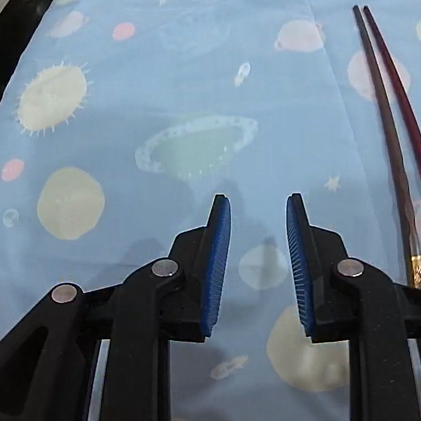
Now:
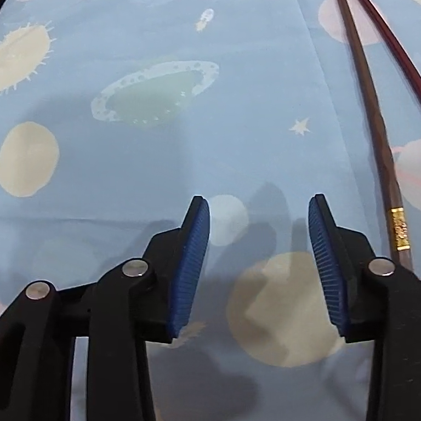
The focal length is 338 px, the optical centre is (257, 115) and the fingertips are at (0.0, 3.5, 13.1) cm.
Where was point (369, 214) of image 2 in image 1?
[391, 261]
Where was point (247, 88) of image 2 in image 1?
[284, 145]
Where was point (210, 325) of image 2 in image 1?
[252, 358]
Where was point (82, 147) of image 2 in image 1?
[127, 196]
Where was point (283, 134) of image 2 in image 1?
[317, 190]
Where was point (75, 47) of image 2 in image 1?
[113, 93]
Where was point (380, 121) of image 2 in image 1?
[403, 176]
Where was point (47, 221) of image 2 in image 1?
[90, 264]
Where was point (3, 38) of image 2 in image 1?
[35, 75]
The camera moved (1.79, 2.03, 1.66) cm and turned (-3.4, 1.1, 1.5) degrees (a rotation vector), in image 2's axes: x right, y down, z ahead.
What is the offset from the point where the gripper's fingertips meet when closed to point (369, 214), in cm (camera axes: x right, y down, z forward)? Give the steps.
Same point in image 1: (391, 261)
Lens distortion: too large to triangulate
Depth ≈ 14.5 cm
Right of the camera ≈ 5.2 cm
Down from the camera ≈ 4.6 cm
From the fingertips = (right, down, depth) − fingertips = (5.2, 4.6, 14.5) − (0.0, 3.5, 13.1) = (5.2, 1.1, 1.4) cm
Is that point where the fingertips would close? no
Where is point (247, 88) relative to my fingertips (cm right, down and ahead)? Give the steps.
Same point in image 1: (284, 145)
Lens distortion: small
Corrected for the turn = (284, 145) rotated by (3.4, -1.1, -1.5) degrees = (278, 124)
Shift in y = 124 − 88 = 36 px
Pixels from centre = 124 − 115 = 9 px
Depth = (focal length × move down − pixels from centre × move ahead) ÷ shift = (338 × 2.03 − 9 × 1.66) ÷ 36 = (686.14 − 14.94) ÷ 36 = 671.2 ÷ 36 = 18.6 cm
Right of the camera = (x − centre x) × depth ÷ focal length = (247 − 257) × 18.6 ÷ 338 = -0.6 cm
Down from the camera = (y − centre y) × depth ÷ focal length = (88 − 115) × 18.6 ÷ 338 = -1.5 cm
From the fingertips = (right, down, depth) − fingertips = (-0.6, -1.5, 18.6) − (0.0, 3.5, 13.1) = (-0.6, -5.0, 5.5) cm
Is that point where the fingertips would close? no
